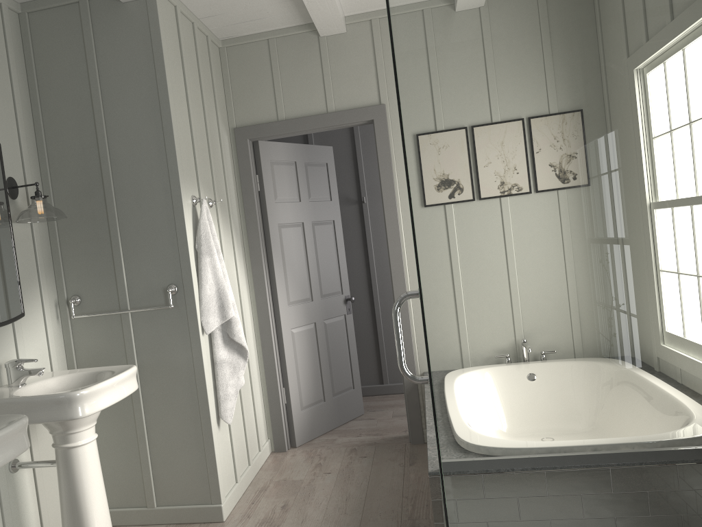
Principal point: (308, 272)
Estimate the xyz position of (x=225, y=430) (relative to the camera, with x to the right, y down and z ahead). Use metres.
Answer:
(-0.46, 0.86, 3.32)

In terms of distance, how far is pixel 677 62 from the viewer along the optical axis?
3.14 ft

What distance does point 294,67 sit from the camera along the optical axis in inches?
155

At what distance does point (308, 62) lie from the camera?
12.9ft

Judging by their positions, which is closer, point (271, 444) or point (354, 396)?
point (271, 444)

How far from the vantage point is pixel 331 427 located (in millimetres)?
4441

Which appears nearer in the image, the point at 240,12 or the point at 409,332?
the point at 240,12

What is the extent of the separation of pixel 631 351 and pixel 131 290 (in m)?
2.59

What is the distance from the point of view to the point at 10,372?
2681 millimetres

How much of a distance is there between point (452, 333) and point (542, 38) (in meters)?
0.51

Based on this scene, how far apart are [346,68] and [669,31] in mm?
3092

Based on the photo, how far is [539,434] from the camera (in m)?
1.03

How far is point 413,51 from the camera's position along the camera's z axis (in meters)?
1.03

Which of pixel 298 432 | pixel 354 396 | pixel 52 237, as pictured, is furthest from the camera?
pixel 354 396

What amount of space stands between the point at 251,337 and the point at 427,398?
128cm

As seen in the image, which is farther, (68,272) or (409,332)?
(409,332)

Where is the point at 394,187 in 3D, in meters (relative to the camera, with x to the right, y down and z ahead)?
(0.55, -0.54, 3.86)

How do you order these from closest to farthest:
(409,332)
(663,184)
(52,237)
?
1. (663,184)
2. (52,237)
3. (409,332)

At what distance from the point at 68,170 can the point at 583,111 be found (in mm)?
2777

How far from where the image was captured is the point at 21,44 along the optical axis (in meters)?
3.15

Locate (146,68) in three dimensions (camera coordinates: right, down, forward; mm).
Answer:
(-817, -1031, 3055)

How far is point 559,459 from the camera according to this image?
1025mm

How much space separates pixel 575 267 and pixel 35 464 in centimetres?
252
